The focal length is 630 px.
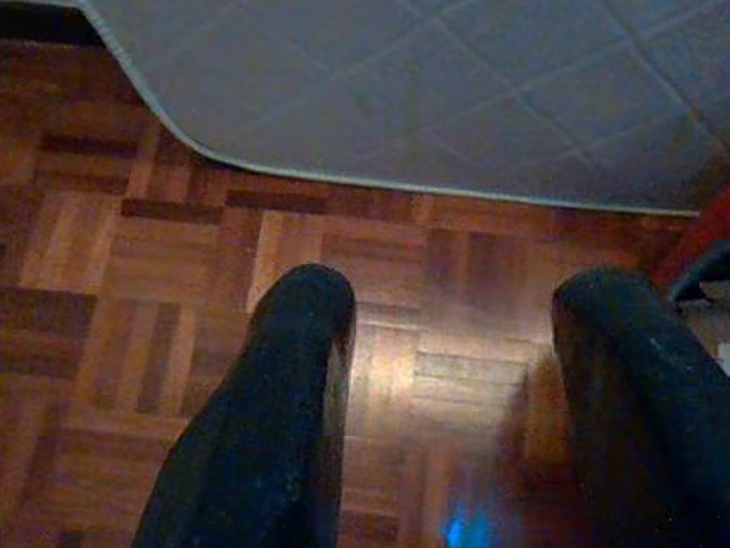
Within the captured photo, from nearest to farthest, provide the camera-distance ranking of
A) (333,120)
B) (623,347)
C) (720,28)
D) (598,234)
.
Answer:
1. (623,347)
2. (720,28)
3. (333,120)
4. (598,234)

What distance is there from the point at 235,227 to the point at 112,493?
306 mm

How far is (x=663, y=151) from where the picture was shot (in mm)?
557

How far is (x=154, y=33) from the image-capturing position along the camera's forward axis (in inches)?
20.07

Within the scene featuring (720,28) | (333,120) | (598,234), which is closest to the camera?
(720,28)

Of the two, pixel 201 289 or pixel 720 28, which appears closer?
pixel 720 28

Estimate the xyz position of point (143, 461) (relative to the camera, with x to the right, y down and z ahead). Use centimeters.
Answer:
(-23.0, 19.5, 66.4)

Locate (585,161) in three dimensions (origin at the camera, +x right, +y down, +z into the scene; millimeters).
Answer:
(220, -112, 604)

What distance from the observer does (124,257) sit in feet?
2.374

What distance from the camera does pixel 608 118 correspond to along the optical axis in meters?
0.525

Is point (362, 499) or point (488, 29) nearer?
point (488, 29)

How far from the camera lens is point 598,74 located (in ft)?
1.551

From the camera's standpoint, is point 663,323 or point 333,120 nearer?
point 663,323

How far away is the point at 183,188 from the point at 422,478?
424 millimetres

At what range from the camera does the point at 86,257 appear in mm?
727

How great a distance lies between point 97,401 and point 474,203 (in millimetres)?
466

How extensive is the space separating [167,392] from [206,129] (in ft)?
0.926

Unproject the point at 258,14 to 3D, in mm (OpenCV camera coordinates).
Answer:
(-80, -196, 470)

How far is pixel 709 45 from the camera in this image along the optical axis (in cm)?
42.6

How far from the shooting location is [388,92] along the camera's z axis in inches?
21.27

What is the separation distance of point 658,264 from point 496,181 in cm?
20.5

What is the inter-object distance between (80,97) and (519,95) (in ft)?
1.814

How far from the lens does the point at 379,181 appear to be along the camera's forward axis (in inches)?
27.95
